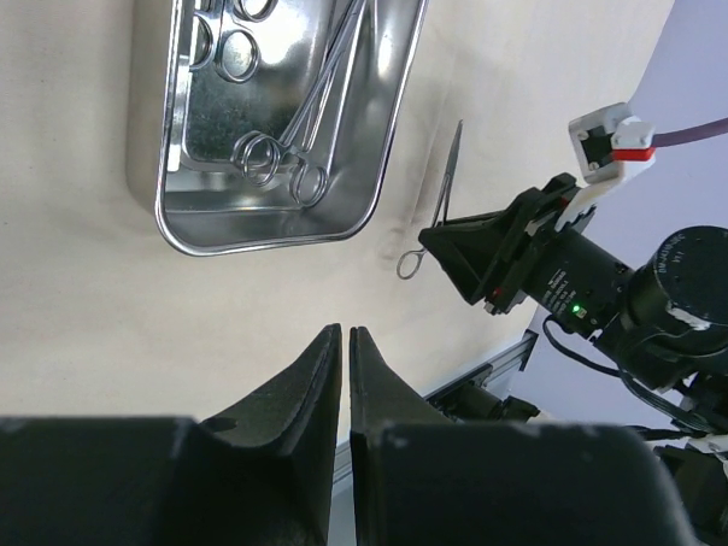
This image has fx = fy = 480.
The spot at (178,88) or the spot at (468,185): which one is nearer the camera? The spot at (178,88).
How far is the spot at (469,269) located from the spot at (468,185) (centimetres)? Roughly 16.5 cm.
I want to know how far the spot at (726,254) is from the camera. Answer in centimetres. Roughly 23.3 cm.
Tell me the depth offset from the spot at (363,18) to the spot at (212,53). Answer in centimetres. Roughly -6.6 cm.
